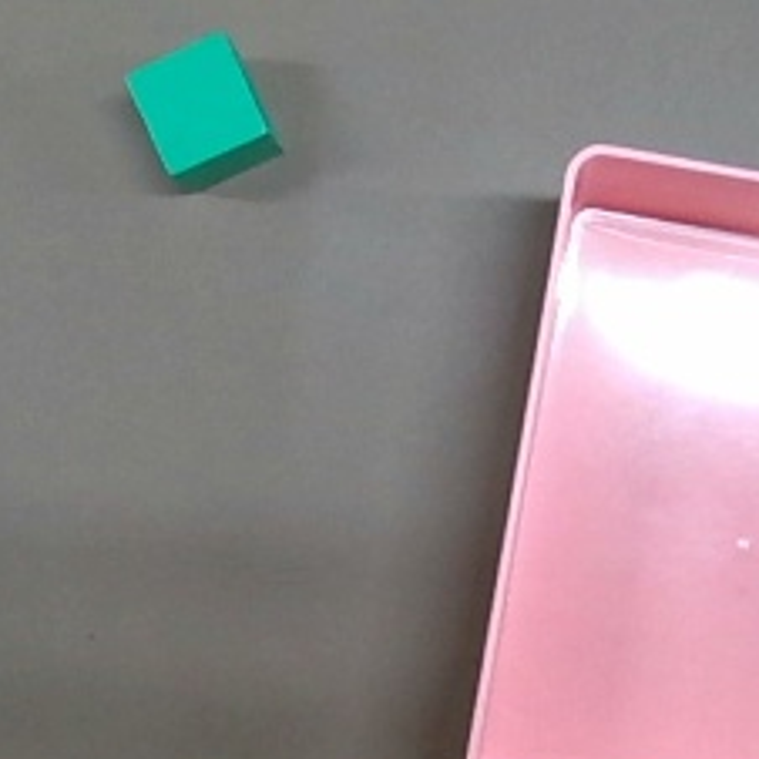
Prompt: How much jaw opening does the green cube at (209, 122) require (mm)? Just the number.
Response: 49

